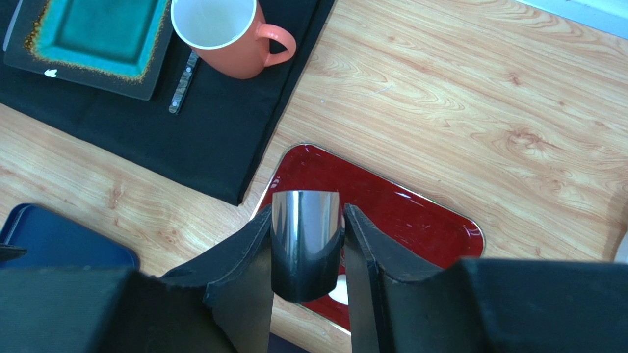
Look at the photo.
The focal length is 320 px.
Question: Distance between the point at (188,107) and the red tray at (420,217) please
Answer in cm.
Answer: 30.5 cm

Question: Of the point at (582,224) and the point at (31,220), which has the smaller depth?
Answer: the point at (582,224)

Question: distance camera the red tray at (420,217)
Answer in cm.
Answer: 35.3 cm

Question: Depth to the point at (142,56), please. Answer in cm.
Answer: 39.2 cm

